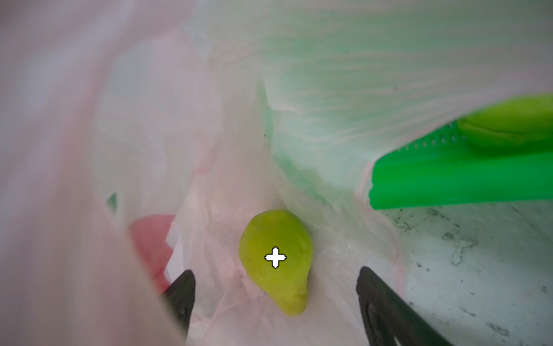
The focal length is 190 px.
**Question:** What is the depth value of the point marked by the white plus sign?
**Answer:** 16.4 centimetres.

